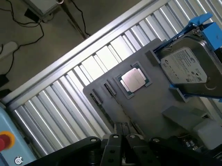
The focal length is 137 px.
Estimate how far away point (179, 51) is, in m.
0.202
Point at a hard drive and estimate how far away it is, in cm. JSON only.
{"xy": [211, 74], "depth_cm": 17.2}
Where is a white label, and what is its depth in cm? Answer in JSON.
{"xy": [180, 65], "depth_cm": 22.2}
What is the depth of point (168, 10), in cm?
31.1
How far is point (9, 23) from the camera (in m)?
1.193
